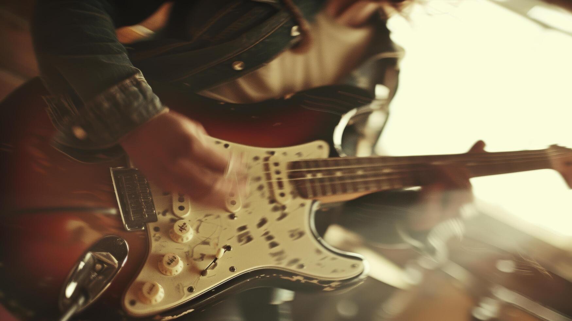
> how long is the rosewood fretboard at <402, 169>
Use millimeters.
426 mm
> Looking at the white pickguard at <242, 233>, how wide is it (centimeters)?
19.4 cm
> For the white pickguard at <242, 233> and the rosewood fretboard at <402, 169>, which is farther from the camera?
the rosewood fretboard
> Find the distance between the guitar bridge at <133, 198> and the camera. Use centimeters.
41.4 cm
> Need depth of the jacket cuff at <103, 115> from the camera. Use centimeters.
39.8 cm
